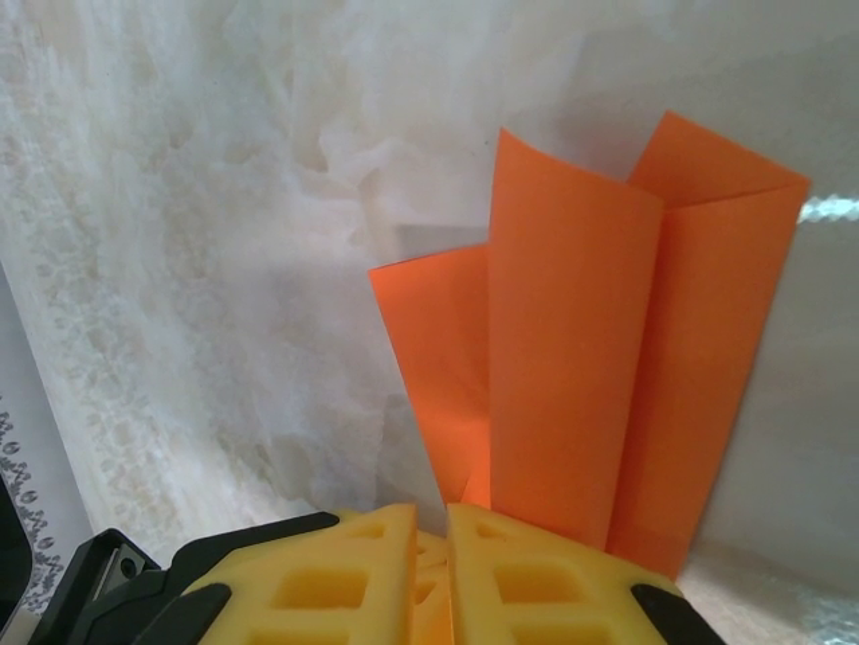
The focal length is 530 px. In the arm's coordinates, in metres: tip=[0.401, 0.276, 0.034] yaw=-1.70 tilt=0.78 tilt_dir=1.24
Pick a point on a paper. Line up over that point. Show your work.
Paper: pixel (705, 305)
Going straight down, the gripper lands at: (506, 477)
Offset right in the image ≈ 0.033 m
Offset up in the image ≈ 0.044 m
Image right, in the arm's axes = (cos(yaw), sin(yaw)) = (cos(-1.70), sin(-1.70)) = (-0.129, -0.992)
Image up, in the arm's axes = (-sin(yaw), cos(yaw)) = (0.992, -0.129)
Move = offset right × image right + offset up × image up = 0.033 × (-0.129, -0.992) + 0.044 × (0.992, -0.129) = (0.039, -0.038) m
New position = tip + move = (0.401, 0.276) + (0.039, -0.038) = (0.440, 0.238) m
Distance to move = √(0.039² + (-0.038)²) = 0.054 m
Lined up before the move (within 0.02 m)? 0.054 ≥ 0.02, so no
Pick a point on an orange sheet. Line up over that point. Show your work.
Orange sheet: pixel (734, 202)
Going straight down, the gripper lands at: (506, 477)
Offset right in the image ≈ 0.034 m
Offset up in the image ≈ 0.057 m
Image right, in the arm's axes = (cos(yaw), sin(yaw)) = (cos(-1.70), sin(-1.70)) = (-0.129, -0.992)
Image up, in the arm's axes = (-sin(yaw), cos(yaw)) = (0.992, -0.129)
Move = offset right × image right + offset up × image up = 0.034 × (-0.129, -0.992) + 0.057 × (0.992, -0.129) = (0.052, -0.041) m
New position = tip + move = (0.401, 0.276) + (0.052, -0.041) = (0.453, 0.235) m
Distance to move = √(0.052² + (-0.041)²) = 0.066 m
Lined up before the move (within 0.02 m)? 0.066 ≥ 0.02, so no
